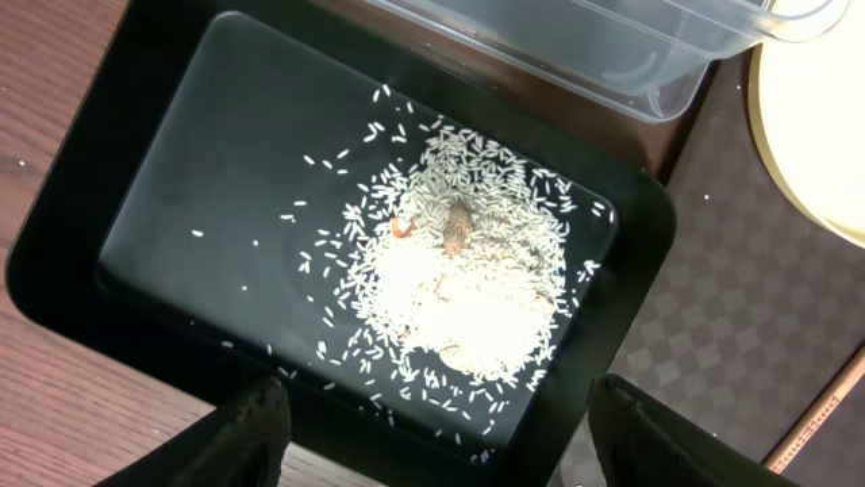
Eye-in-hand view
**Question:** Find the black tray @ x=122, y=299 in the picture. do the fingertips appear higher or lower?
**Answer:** In the picture, the fingertips appear lower than the black tray @ x=122, y=299.

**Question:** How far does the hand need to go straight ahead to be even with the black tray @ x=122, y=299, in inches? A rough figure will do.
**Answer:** The black tray @ x=122, y=299: 5 in.

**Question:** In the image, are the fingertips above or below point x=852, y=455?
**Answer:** In the image, the fingertips are above point x=852, y=455.

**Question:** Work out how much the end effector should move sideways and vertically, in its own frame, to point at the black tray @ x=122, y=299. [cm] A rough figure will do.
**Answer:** The gripper should go 17 cm left and 6 cm down.

